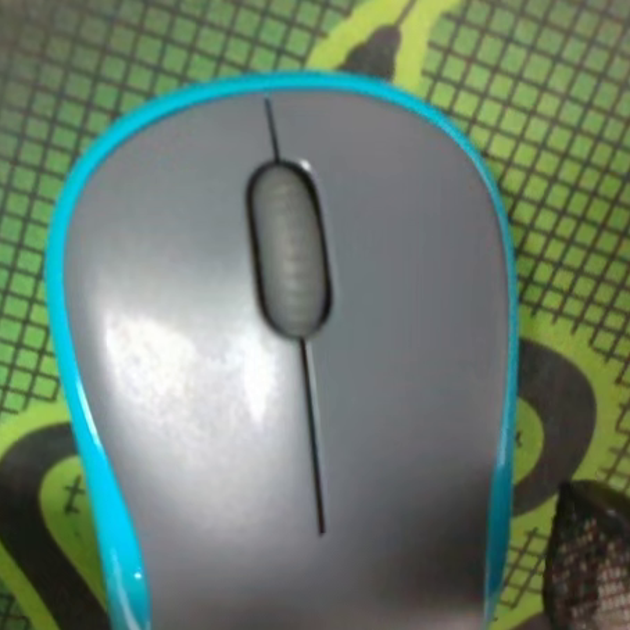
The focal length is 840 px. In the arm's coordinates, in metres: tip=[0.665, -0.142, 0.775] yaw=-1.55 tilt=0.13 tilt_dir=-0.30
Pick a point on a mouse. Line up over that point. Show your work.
Mouse: pixel (287, 403)
Where the gripper would land: (217, 544)
Offset right in the image ≈ 0.007 m
Offset up in the image ≈ 0.028 m
Image right, in the arm's axes = (cos(yaw), sin(yaw)) = (cos(-1.55), sin(-1.55)) = (0.021, -1.000)
Image up, in the arm's axes = (-sin(yaw), cos(yaw)) = (1.000, 0.021)
Move = offset right * image right + offset up * image up = 0.007 * (0.021, -1.000) + 0.028 * (1.000, 0.021) = (0.028, -0.006) m
New position = tip + move = (0.665, -0.142) + (0.028, -0.006) = (0.693, -0.148) m
Length of the move = sqrt(0.028^2 + (-0.006)^2) = 0.029 m
Lined up before the move (within 0.02 m)? 0.029 >= 0.02, so no
